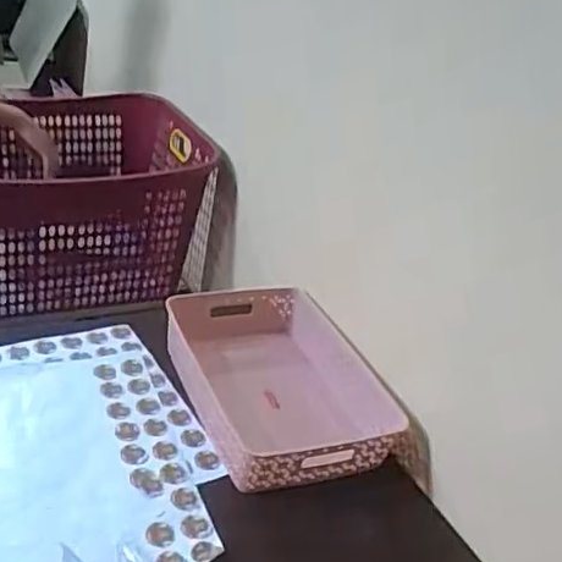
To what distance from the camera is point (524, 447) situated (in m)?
0.83

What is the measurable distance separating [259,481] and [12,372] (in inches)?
14.63

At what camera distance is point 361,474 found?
86.2 cm

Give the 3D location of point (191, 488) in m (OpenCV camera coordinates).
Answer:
(-0.107, 0.244, 0.794)

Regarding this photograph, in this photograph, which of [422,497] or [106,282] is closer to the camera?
[422,497]

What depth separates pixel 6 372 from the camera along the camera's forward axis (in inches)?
35.24

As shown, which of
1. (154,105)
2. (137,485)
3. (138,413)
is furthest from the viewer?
(154,105)

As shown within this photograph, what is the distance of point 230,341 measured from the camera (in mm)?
1055

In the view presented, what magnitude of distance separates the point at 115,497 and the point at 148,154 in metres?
0.91

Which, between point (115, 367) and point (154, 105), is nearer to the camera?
point (115, 367)

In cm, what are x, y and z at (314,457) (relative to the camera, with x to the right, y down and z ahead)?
(3.7, 20.9, 81.3)

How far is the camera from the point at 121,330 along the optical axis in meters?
1.02

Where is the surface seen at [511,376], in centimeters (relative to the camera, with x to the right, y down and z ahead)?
(25.7, 11.0, 81.2)

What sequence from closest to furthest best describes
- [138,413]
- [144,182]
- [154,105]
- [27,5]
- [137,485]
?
[137,485]
[138,413]
[144,182]
[154,105]
[27,5]

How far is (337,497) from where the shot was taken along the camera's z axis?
820 mm

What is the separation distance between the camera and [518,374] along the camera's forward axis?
2.655 feet

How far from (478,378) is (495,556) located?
0.23m

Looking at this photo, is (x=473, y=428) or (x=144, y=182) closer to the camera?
(x=473, y=428)

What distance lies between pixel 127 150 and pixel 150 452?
88.1 centimetres

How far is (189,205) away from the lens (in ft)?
4.20

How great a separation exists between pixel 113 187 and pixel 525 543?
81.8cm

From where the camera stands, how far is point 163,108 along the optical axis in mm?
1495

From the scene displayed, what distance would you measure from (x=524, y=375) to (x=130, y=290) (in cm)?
78.1
